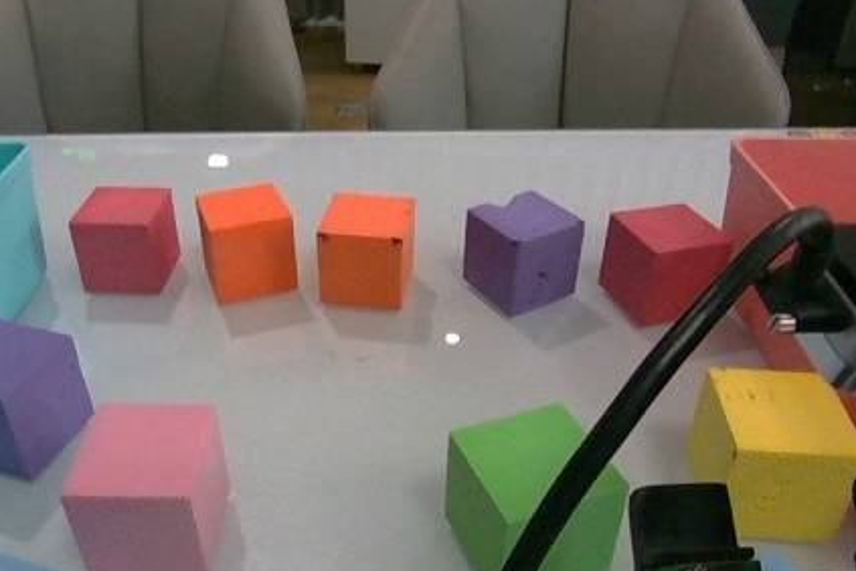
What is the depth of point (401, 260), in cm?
54.7
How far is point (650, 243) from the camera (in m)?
0.531
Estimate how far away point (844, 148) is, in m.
0.853
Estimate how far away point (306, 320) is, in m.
0.581
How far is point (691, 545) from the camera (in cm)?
22.7
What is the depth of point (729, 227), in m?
0.531
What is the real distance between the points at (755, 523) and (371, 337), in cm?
26.8
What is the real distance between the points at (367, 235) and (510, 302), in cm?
11.2
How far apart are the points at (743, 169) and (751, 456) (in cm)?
23.4
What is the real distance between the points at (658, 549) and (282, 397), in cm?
31.8
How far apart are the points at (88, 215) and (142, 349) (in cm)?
10.3
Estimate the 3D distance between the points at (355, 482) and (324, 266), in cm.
17.6
